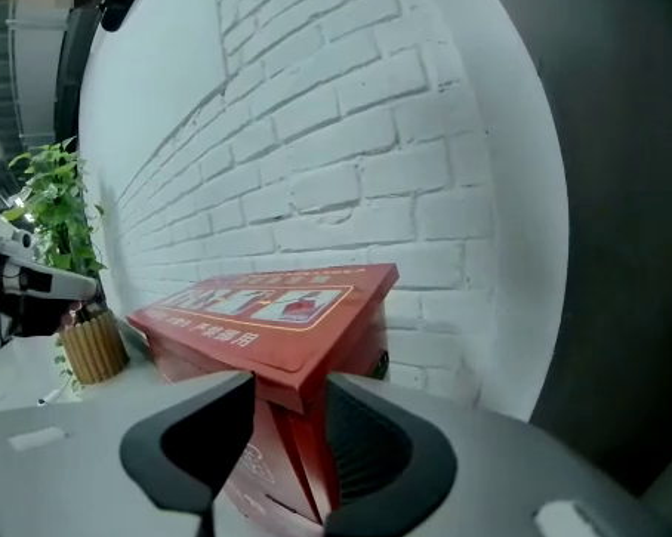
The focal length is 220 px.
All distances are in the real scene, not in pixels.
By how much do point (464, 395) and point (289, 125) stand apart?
47.2 cm

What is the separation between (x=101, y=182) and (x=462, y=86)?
6.102 ft

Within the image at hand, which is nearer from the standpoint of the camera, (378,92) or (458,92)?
(458,92)

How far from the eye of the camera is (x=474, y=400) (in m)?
0.280

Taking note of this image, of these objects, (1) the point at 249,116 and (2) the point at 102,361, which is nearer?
(1) the point at 249,116

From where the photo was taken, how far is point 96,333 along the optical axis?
88.5 cm

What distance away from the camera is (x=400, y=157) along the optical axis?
0.253 meters

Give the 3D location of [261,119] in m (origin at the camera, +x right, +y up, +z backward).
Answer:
(-0.116, 0.256, -0.320)

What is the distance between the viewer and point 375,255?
0.983 feet

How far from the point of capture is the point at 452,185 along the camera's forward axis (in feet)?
0.777

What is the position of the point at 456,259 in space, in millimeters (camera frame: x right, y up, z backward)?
(141, 10, -256)

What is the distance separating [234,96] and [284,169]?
20.0 centimetres

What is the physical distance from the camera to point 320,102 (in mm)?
272

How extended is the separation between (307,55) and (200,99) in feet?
0.941

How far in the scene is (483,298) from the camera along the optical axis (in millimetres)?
250

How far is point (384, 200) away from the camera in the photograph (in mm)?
276

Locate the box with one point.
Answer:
[268, 305]

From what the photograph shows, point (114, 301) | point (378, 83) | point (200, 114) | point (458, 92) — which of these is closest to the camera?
point (458, 92)
